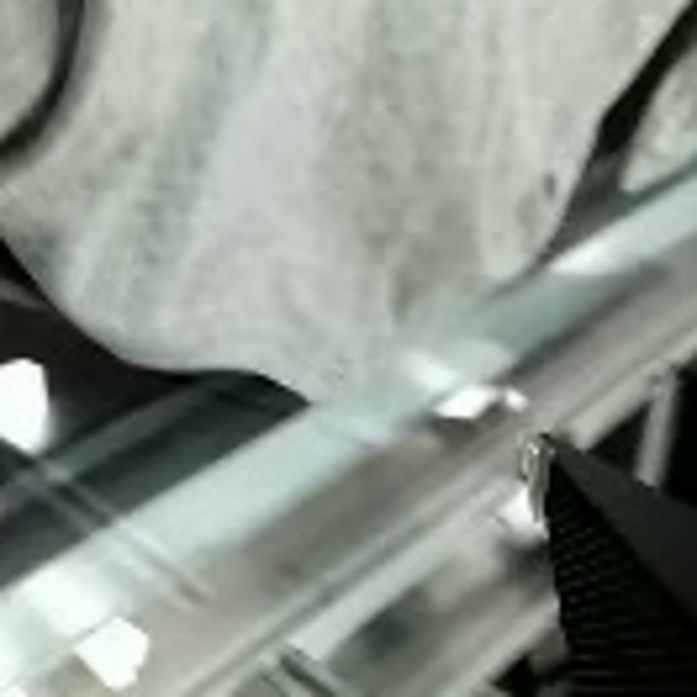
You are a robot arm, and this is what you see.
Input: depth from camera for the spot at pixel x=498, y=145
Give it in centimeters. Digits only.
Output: 47.7
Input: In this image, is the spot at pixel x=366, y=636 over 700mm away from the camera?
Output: No.
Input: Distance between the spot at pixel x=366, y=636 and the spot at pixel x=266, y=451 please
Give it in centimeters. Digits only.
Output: 14.1
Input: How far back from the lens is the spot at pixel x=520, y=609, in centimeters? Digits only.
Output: 69.0
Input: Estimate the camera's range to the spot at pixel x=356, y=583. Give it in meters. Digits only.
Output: 0.531
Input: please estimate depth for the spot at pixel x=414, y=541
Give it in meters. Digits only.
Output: 0.553
